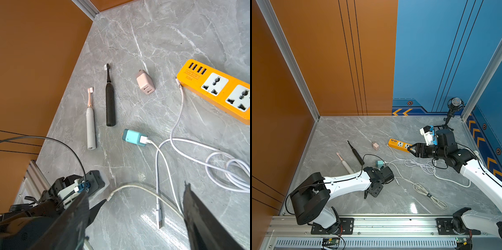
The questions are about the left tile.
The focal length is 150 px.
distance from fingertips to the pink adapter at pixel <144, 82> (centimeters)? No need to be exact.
29 centimeters

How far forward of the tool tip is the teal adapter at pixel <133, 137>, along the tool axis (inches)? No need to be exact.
9 inches

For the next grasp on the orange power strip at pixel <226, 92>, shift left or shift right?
right

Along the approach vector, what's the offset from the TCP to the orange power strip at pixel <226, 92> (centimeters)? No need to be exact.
19 centimeters

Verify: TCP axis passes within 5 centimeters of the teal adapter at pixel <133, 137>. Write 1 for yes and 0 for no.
0

